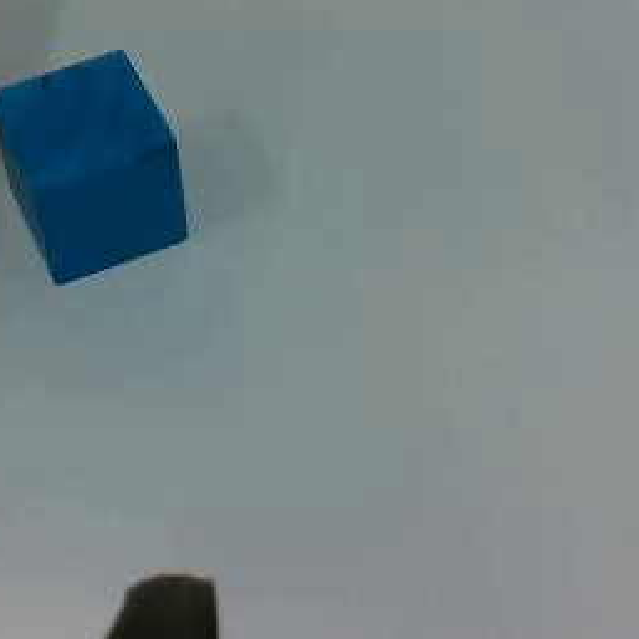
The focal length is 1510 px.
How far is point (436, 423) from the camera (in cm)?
46.4
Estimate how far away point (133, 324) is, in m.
0.497
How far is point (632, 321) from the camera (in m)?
0.486
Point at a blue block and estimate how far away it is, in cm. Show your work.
Position in the image: (85, 140)
Endpoints: (62, 70), (125, 259)
Span in pixels = √((125 - 62)² + (259 - 70)²) = 199 px
Actual span ≈ 6.6 cm
Distance from the camera = focal length × actual span / span in pixels = 1510 × 6.6 / 199 = 50.1 cm
